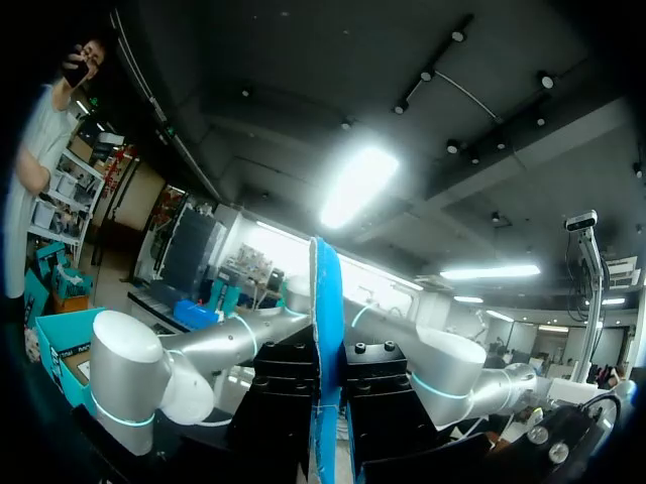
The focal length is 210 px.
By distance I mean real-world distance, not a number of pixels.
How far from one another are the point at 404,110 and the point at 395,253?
4.935 meters

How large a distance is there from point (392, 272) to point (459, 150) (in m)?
4.625

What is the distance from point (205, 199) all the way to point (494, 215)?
746.2cm

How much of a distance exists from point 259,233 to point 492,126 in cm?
644.1

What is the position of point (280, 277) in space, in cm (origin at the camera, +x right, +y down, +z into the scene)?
(-160.6, 84.0, 634.5)

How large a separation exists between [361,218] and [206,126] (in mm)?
3783

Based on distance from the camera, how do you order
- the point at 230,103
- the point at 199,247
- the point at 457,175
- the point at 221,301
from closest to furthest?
the point at 199,247 < the point at 221,301 < the point at 457,175 < the point at 230,103

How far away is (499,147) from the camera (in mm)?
1407

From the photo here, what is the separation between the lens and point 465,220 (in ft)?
10.014

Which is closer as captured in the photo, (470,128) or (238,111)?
(470,128)

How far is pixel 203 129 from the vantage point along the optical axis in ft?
9.317

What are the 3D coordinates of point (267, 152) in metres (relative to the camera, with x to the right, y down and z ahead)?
(-1.253, -1.896, 3.686)

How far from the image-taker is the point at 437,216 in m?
3.102

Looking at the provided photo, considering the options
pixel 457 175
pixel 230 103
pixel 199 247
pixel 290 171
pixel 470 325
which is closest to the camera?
pixel 199 247

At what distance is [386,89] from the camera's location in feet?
5.482

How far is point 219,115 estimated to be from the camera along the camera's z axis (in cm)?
251.6

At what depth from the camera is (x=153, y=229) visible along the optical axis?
118.34 inches

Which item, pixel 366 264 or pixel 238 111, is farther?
pixel 366 264

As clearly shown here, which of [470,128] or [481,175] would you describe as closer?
[470,128]

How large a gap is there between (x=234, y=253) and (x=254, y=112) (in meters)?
4.726

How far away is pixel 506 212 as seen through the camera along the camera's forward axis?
8.598 feet

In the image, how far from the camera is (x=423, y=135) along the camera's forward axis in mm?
2088

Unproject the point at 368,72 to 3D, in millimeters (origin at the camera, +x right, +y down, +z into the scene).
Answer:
(357, -1761, 1525)
